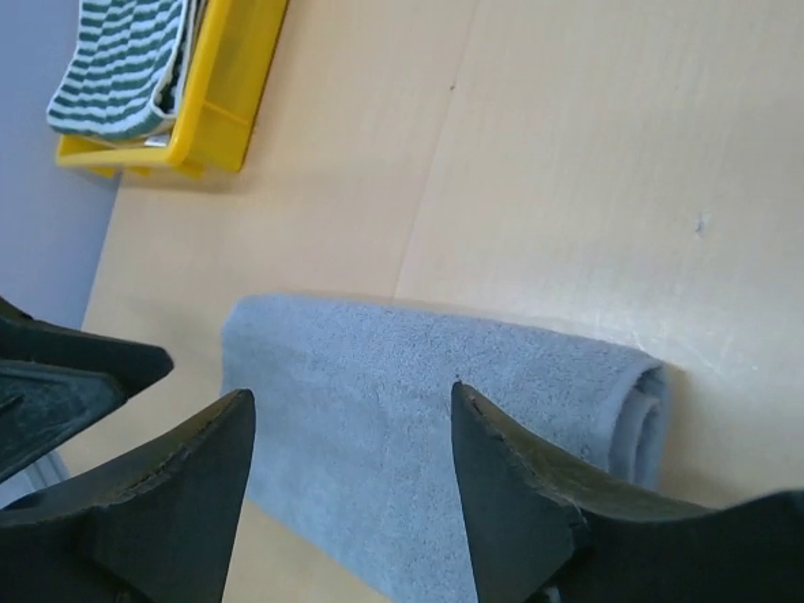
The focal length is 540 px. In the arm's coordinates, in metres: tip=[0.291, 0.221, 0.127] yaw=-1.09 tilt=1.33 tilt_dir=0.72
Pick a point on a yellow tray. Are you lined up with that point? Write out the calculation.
Yellow tray: at (239, 30)
Where the gripper would land if it went straight down: (534, 439)
Error right in the picture ~ -0.167 m
Error up in the picture ~ 0.316 m
Picture right, in the arm's axes = (cos(yaw), sin(yaw)) = (cos(-1.09), sin(-1.09)) = (0.462, -0.887)
Picture up, in the arm's axes = (-sin(yaw), cos(yaw)) = (0.887, 0.462)
Move = error right * picture right + error up * picture up = -0.167 * (0.462, -0.887) + 0.316 * (0.887, 0.462) = (0.203, 0.294) m
Target = tip + move = (0.291, 0.221) + (0.203, 0.294) = (0.494, 0.515) m
Distance to move = sqrt(0.203**2 + 0.294**2) = 0.357 m
Lined up (within 0.02 m)? 0.357 >= 0.02, so no
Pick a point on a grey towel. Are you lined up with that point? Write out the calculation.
Grey towel: at (350, 381)
Where the gripper would land if it went straight down: (534, 439)
Error right in the picture ~ -0.083 m
Error up in the picture ~ 0.037 m
Picture right, in the arm's axes = (cos(yaw), sin(yaw)) = (cos(-1.09), sin(-1.09)) = (0.462, -0.887)
Picture up, in the arm's axes = (-sin(yaw), cos(yaw)) = (0.887, 0.462)
Move = error right * picture right + error up * picture up = -0.083 * (0.462, -0.887) + 0.037 * (0.887, 0.462) = (-0.006, 0.091) m
Target = tip + move = (0.291, 0.221) + (-0.006, 0.091) = (0.285, 0.312) m
Distance to move = sqrt((-0.006)**2 + 0.091**2) = 0.091 m
Lined up (within 0.02 m)? 0.091 >= 0.02, so no
